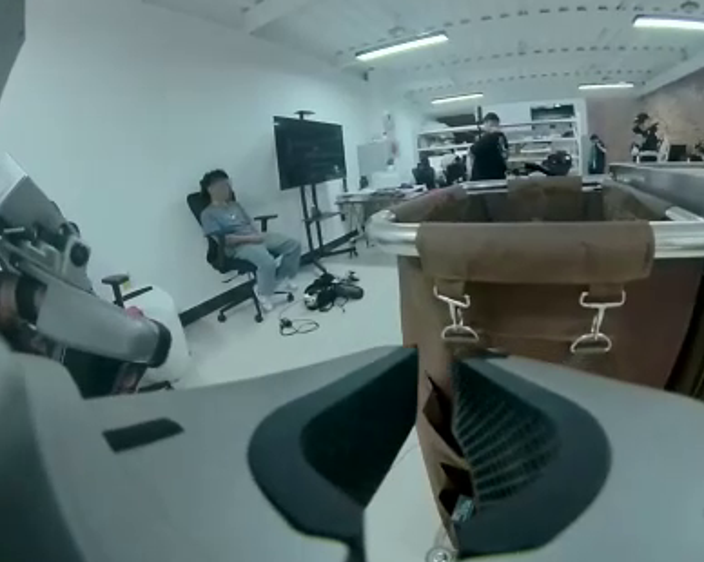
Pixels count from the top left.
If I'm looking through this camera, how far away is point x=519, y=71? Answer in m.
3.13m
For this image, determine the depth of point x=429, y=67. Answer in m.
3.82m
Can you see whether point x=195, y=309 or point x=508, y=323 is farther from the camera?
point x=195, y=309
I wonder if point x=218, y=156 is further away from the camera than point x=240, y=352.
yes
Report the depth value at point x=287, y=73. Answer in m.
3.11m
